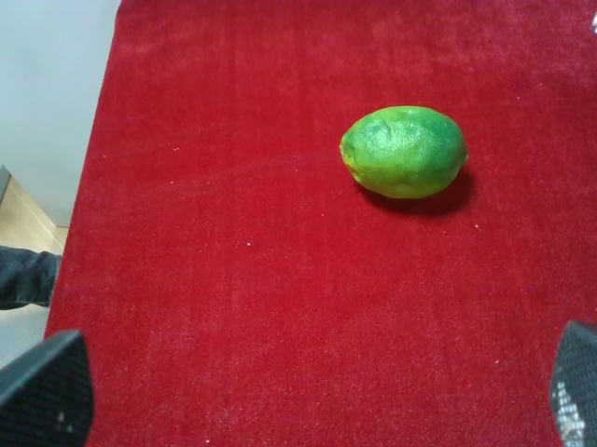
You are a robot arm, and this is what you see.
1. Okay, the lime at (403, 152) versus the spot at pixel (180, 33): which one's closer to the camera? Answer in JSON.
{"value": "lime at (403, 152)"}
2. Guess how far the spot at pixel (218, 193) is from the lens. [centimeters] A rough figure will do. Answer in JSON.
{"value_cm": 41}
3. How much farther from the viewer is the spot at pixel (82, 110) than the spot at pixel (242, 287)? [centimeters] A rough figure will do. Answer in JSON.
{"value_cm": 64}
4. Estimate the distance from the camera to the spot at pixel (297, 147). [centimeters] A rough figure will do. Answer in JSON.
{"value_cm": 44}
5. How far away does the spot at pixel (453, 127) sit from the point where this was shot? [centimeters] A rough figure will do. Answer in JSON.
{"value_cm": 37}
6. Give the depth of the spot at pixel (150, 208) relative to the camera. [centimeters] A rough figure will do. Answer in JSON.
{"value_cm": 41}
